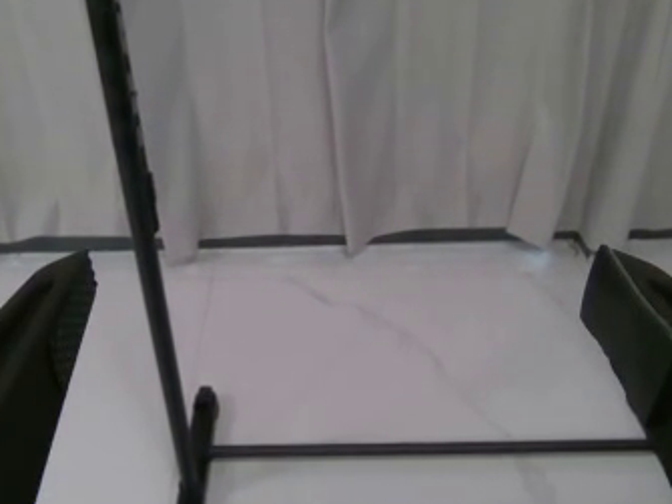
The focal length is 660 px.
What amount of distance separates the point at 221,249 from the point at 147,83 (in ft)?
1.348

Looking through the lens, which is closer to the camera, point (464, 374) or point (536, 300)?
point (464, 374)

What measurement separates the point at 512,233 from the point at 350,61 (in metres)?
0.541

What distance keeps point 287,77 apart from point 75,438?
80.7 cm

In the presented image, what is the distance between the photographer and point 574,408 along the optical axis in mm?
1104

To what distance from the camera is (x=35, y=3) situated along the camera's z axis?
1.235 m

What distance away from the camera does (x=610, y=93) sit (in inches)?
53.90

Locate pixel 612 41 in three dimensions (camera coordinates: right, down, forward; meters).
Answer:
(0.534, -0.407, 1.331)

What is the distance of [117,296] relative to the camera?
4.446 ft

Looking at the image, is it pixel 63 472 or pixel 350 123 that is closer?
pixel 63 472

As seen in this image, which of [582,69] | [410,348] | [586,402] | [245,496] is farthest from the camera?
[582,69]

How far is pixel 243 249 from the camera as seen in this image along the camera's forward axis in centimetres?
150.9

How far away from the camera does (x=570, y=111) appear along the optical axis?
1.393 m

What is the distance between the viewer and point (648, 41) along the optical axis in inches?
49.91

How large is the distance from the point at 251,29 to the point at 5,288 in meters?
0.751

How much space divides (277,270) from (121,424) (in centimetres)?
51.6

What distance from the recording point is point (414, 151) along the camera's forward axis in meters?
1.459

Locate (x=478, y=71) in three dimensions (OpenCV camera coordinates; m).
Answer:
(0.289, -0.367, 1.384)

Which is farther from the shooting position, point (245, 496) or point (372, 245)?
point (372, 245)

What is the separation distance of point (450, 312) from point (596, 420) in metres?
0.348

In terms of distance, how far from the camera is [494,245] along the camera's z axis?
60.32 inches

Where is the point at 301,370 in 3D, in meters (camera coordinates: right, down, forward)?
(-0.063, 0.216, 1.175)

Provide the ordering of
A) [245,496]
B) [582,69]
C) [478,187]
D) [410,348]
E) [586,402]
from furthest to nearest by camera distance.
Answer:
[478,187]
[582,69]
[410,348]
[586,402]
[245,496]
